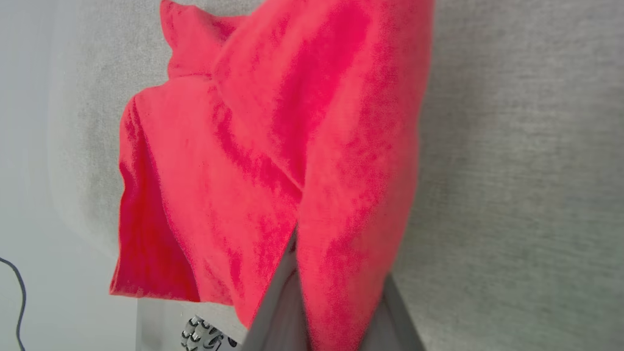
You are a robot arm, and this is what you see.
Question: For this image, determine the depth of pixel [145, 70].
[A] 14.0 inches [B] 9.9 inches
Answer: [B] 9.9 inches

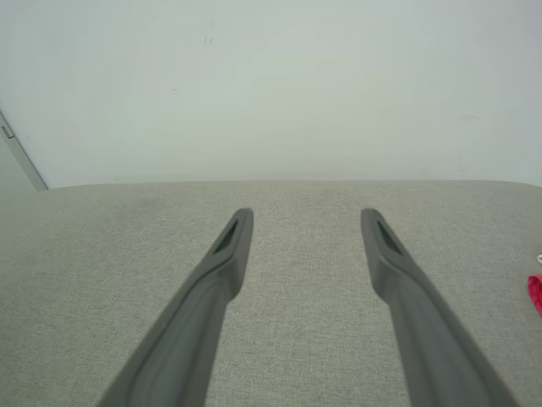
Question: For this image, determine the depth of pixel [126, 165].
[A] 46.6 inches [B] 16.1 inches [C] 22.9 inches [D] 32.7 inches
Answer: [D] 32.7 inches

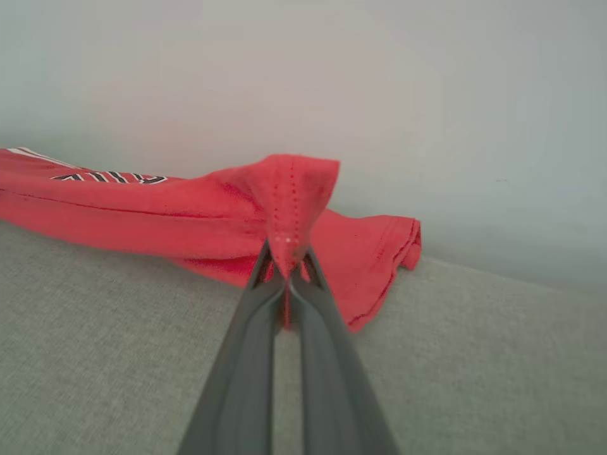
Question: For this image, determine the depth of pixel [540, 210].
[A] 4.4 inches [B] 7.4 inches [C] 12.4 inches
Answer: [C] 12.4 inches

